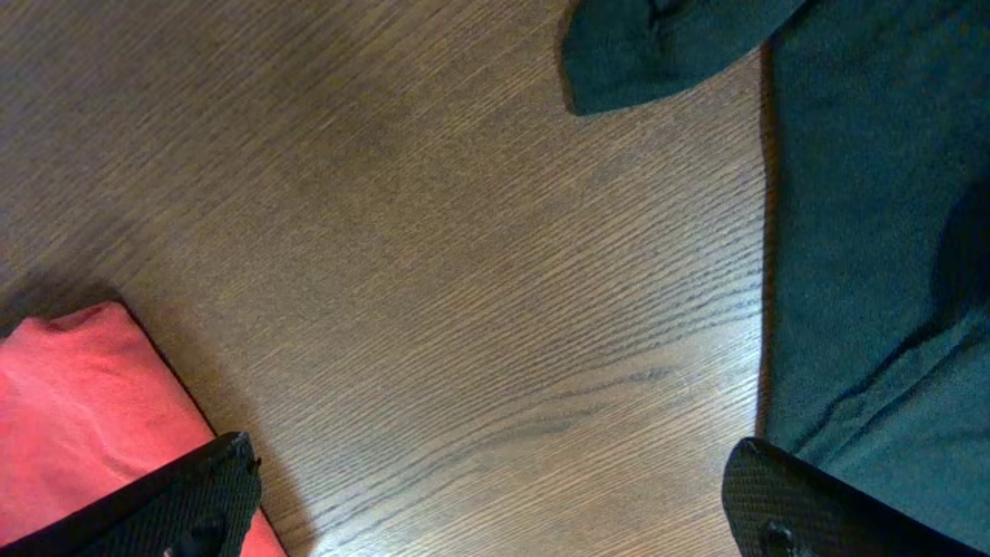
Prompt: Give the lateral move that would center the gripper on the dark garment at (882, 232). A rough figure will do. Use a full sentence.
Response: Seen from the wrist camera, the dark garment at (882, 232) is offset from the fingertips by 15 centimetres to the right.

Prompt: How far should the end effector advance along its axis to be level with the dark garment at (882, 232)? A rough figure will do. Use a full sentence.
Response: The approach-axis offset between the TCP and the dark garment at (882, 232) is 11 centimetres.

